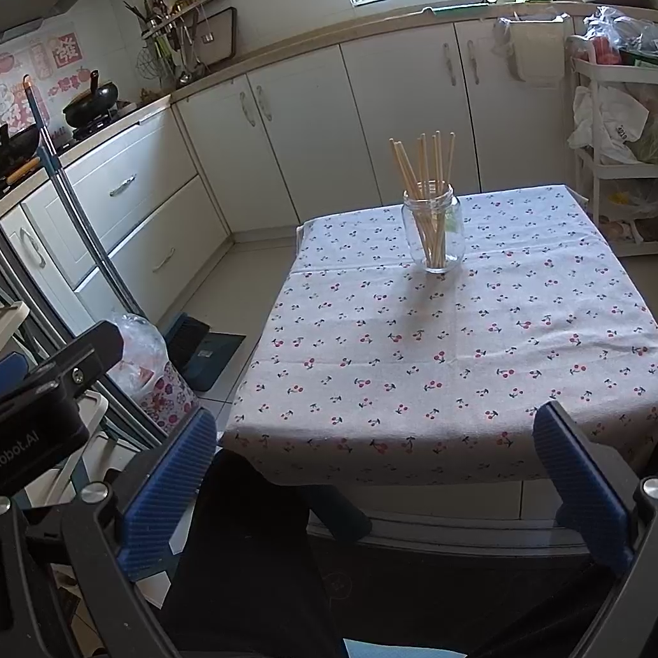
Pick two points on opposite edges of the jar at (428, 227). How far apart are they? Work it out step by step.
Actual size ≈ 8.4 cm
Edges: (405, 232), (463, 222)
Size in pixels = √((463 − 405)² + (232 − 222)²) = 59 px
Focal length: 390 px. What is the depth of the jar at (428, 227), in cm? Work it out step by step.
Depth = focal length × actual size / size in pixels = 390 × 8.4 / 59 = 55.5 cm
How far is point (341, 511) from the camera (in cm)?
61.0
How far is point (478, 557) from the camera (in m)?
0.599
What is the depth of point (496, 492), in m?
0.693
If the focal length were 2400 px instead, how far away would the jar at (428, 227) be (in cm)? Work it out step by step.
Depth = focal length × actual size / size in pixels = 2400 × 8.4 / 59 = 341.7 cm
